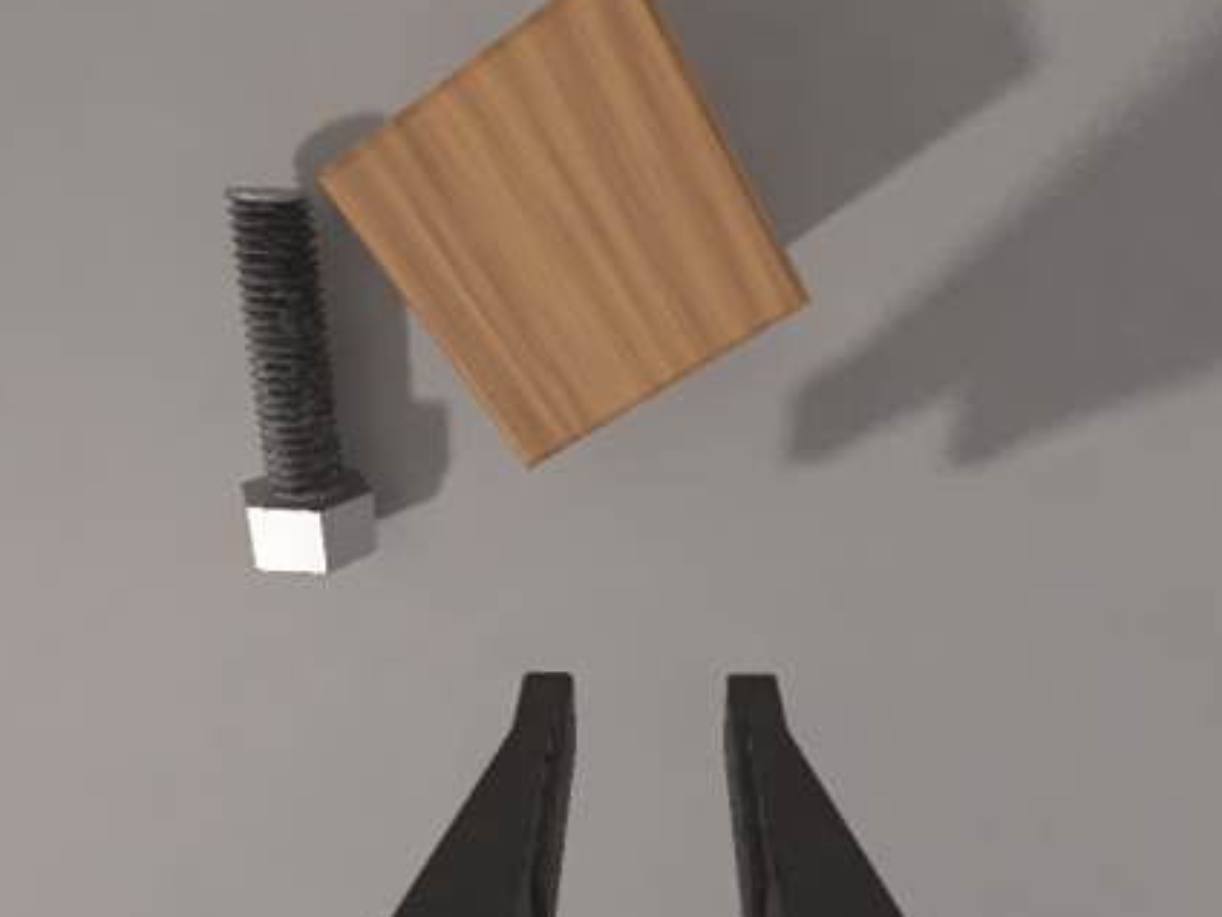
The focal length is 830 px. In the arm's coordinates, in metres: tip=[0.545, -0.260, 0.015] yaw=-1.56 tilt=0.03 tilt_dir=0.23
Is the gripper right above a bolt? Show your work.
Bolt: pixel (295, 396)
Where the gripper would land: (652, 568)
Gap right in the picture ~ -0.054 m
Gap up in the picture ~ 0.036 m
Picture right, in the arm's axes = (cos(yaw), sin(yaw)) = (cos(-1.56), sin(-1.56)) = (0.011, -1.000)
Picture up, in the arm's axes = (-sin(yaw), cos(yaw)) = (1.000, 0.011)
Move = gap right * picture right + gap up * picture up = -0.054 * (0.011, -1.000) + 0.036 * (1.000, 0.011) = (0.035, 0.054) m
Goal = tip + move = (0.545, -0.260) + (0.035, 0.054) = (0.580, -0.206) m
Length of the move = sqrt(0.035**2 + 0.054**2) = 0.064 m
Lined up (within 0.02 m)? 0.064 >= 0.02, so no
